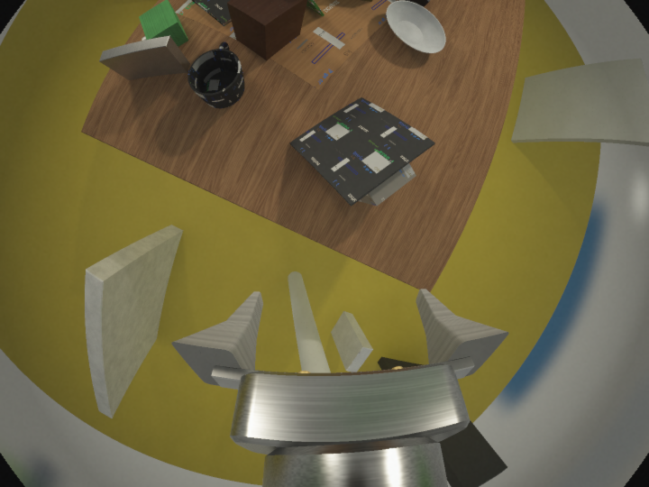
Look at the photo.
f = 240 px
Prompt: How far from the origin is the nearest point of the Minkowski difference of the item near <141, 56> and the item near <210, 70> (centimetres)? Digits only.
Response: 4.6

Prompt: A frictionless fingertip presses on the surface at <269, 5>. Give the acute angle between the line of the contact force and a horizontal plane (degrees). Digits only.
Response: 90

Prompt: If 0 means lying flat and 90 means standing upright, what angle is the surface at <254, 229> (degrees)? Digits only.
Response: 0

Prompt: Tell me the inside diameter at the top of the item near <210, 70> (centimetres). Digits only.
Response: 7.8

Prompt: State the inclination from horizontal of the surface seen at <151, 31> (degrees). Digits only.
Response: 1

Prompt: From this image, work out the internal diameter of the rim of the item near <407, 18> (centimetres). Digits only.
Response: 14.4

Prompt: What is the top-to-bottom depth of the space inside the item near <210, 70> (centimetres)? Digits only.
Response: 7.7

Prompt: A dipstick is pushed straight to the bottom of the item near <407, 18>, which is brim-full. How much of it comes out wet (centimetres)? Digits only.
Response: 3.4

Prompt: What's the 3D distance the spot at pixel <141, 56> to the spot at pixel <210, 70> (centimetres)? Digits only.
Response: 13.0

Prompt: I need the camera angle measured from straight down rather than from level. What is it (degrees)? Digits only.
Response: 18

